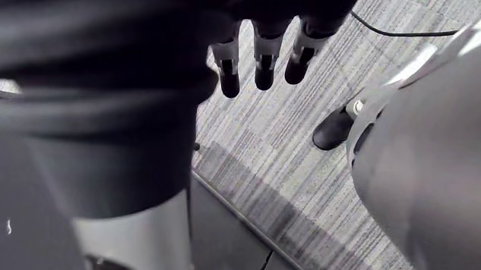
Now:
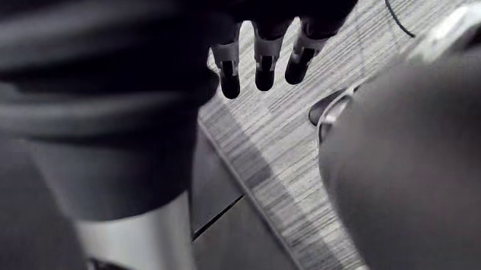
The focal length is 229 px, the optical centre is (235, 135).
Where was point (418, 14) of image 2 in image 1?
[384, 20]
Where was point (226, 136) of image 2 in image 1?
[239, 184]
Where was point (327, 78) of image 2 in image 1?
[318, 102]
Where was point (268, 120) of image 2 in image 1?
[275, 156]
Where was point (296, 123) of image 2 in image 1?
[303, 152]
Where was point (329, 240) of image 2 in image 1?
[378, 267]
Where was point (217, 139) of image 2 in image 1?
[231, 191]
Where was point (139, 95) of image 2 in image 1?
on the gripper
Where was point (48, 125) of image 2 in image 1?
on the gripper
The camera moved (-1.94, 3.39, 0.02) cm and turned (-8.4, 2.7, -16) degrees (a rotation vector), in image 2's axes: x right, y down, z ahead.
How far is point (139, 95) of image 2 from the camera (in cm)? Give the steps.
Same point in image 1: it moves with the camera, so can't triangulate
Depth by eye ≈ 4.7 cm
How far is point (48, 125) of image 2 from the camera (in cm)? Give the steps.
Same point in image 1: it moves with the camera, so can't triangulate
Depth by eye ≈ 4.3 cm
